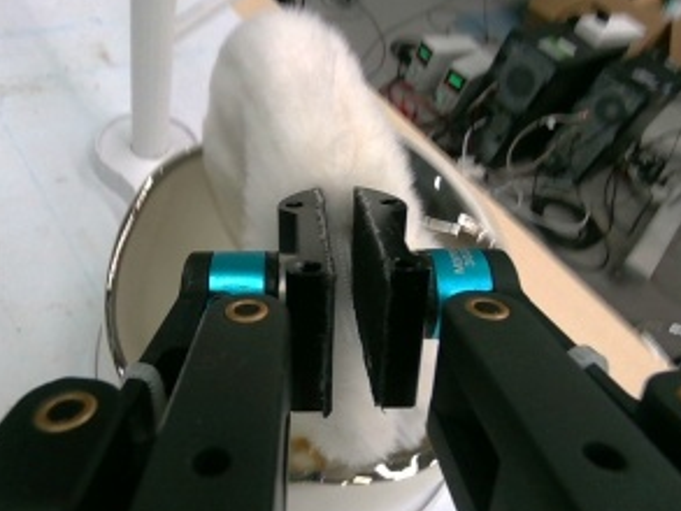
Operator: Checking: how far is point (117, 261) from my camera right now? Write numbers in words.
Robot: Sixteen centimetres.
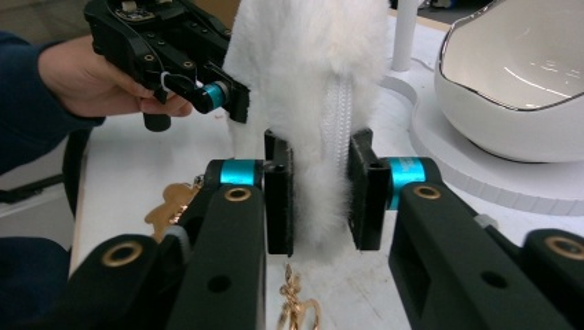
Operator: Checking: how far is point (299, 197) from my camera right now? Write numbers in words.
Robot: Ten centimetres.
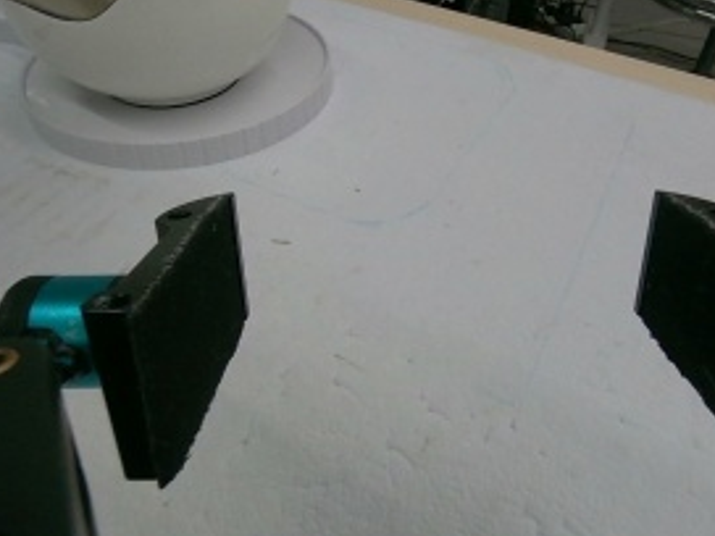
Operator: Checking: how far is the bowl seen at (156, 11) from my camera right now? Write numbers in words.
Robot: Twenty-three centimetres.
